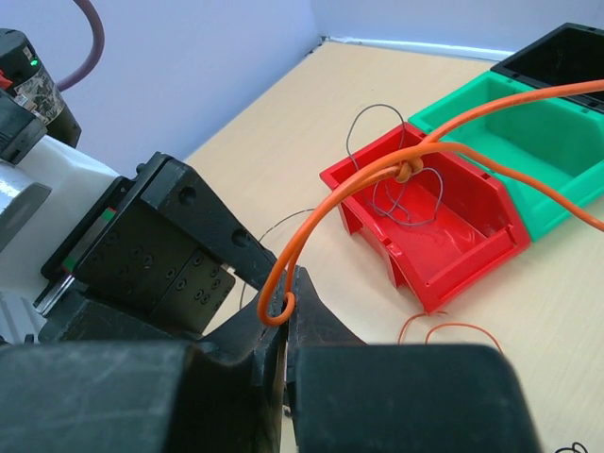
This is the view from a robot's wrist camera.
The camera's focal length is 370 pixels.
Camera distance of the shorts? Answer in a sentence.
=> I can't tell, because I don't see any shorts.
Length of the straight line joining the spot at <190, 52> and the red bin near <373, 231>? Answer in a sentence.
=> They're about 20.0 inches apart.
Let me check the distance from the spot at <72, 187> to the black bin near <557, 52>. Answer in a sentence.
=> I'd say 21.3 inches.
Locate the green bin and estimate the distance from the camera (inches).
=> <528, 142>, 16.8 inches
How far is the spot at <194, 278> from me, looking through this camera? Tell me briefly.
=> 6.6 inches or so.
